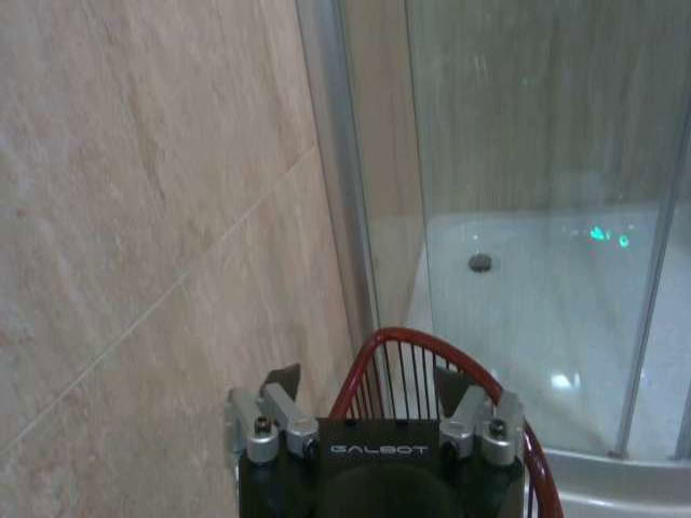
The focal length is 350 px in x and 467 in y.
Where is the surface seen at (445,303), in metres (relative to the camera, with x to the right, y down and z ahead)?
(0.118, 0.036, 0.440)

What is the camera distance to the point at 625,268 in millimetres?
365

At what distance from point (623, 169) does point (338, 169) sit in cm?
28.3

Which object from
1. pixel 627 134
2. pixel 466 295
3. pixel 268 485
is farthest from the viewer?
pixel 466 295

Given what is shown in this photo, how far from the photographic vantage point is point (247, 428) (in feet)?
0.41

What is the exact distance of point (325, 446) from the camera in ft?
0.41

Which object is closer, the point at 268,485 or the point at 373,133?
the point at 268,485

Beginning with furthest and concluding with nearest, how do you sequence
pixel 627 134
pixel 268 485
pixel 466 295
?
pixel 466 295 → pixel 627 134 → pixel 268 485

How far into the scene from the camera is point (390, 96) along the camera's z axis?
0.38 meters

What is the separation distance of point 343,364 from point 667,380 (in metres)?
0.37

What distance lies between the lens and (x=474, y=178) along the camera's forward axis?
39.4 centimetres

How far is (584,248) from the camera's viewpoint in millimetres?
375

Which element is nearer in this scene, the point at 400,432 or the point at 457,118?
the point at 400,432

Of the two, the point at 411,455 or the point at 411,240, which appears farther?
the point at 411,240

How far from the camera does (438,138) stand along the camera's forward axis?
389 millimetres

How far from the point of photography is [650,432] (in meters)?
0.42

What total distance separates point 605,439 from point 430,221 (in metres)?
0.31

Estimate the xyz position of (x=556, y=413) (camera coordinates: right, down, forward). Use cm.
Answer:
(26.4, 14.3, 45.0)

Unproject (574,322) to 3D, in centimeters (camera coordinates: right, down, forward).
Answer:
(25.8, 4.9, 40.3)

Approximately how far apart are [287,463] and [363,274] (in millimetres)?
314

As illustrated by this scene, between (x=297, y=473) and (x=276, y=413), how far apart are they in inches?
0.94

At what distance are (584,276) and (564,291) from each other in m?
0.02

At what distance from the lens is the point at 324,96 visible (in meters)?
0.37
